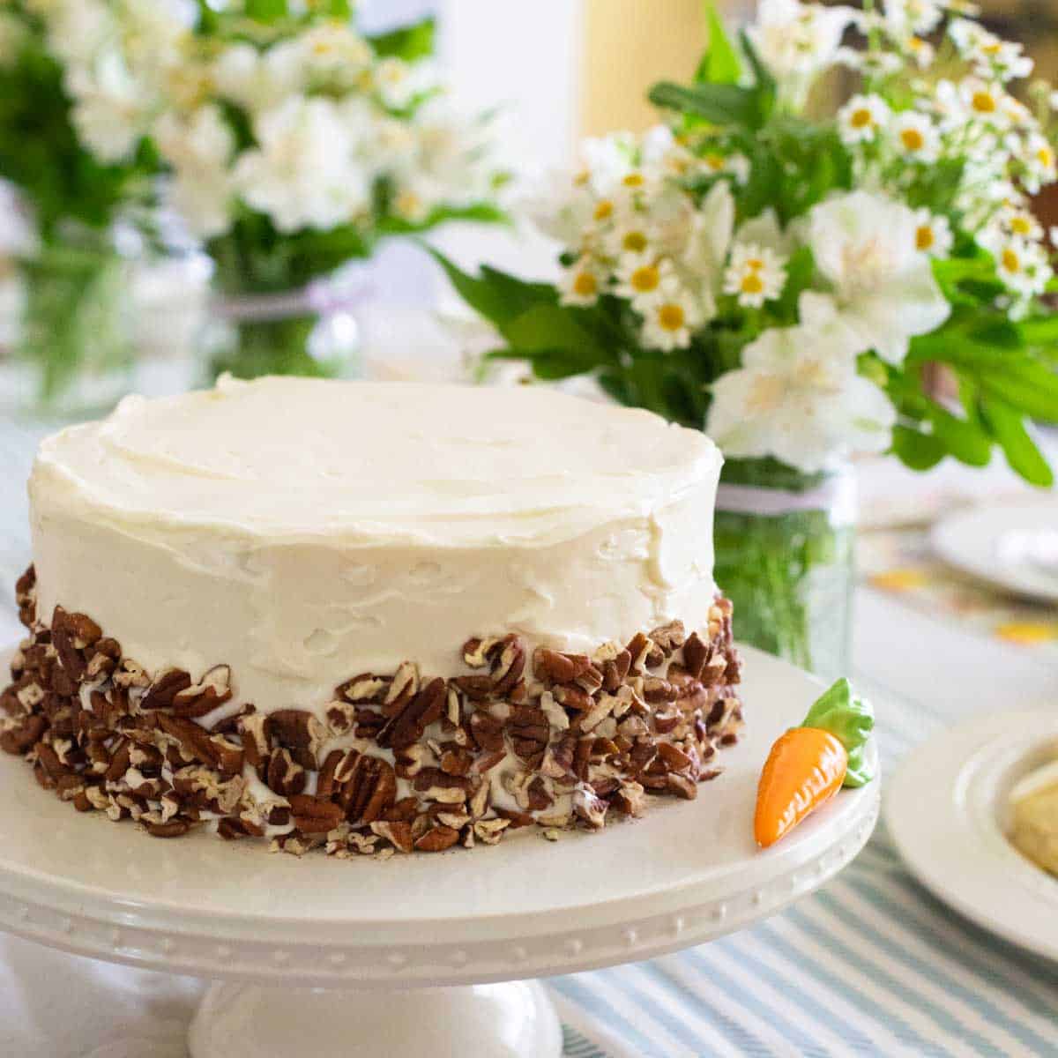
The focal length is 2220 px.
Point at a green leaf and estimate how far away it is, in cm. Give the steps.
Pixel: (495, 291)
Opposite edges: (429, 252), (556, 303)
Span in pixels = sqrt((556 - 429)**2 + (303 - 252)**2) = 137 px
True span ~ 6.3 cm
Distance from the camera = focal length * true span / span in pixels = 2220 * 6.3 / 137 = 102.1 cm
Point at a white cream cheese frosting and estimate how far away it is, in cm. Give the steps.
Pixel: (368, 525)
Opposite edges: (35, 536), (712, 520)
Span in pixels = sqrt((712 - 35)**2 + (536 - 520)**2) = 677 px
True span ~ 23.1 cm
Distance from the camera = focal length * true span / span in pixels = 2220 * 23.1 / 677 = 75.7 cm
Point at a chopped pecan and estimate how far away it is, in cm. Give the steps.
Pixel: (413, 716)
Opposite edges: (384, 747), (443, 681)
Span in pixels = sqrt((443 - 384)**2 + (747 - 681)**2) = 89 px
True span ~ 2.9 cm
Distance from the camera = focal length * true span / span in pixels = 2220 * 2.9 / 89 = 72.3 cm
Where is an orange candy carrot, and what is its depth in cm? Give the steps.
Pixel: (797, 781)
Opposite edges: (756, 842), (830, 732)
Span in pixels = sqrt((830 - 756)**2 + (842 - 732)**2) = 133 px
True span ~ 4.4 cm
Distance from the camera = focal length * true span / span in pixels = 2220 * 4.4 / 133 = 73.4 cm
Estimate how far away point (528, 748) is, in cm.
74.1
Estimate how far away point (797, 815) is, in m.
0.74
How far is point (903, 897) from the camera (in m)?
0.89
